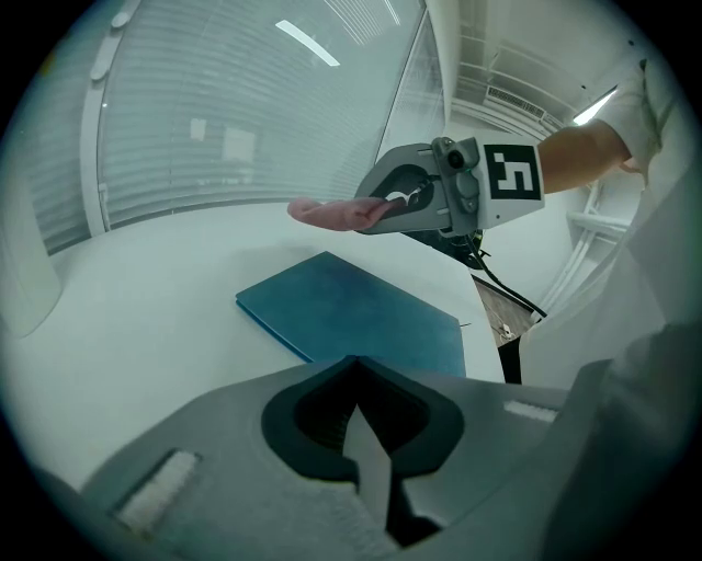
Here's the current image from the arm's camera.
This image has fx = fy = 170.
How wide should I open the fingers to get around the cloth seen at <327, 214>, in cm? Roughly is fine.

About 3 centimeters across.

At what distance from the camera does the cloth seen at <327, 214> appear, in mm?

The cloth seen at <327, 214> sits about 145 millimeters away.

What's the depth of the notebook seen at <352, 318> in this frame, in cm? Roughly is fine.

The depth is 15 centimeters.

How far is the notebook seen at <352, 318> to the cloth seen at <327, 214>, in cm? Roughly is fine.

My estimate is 10 centimeters.

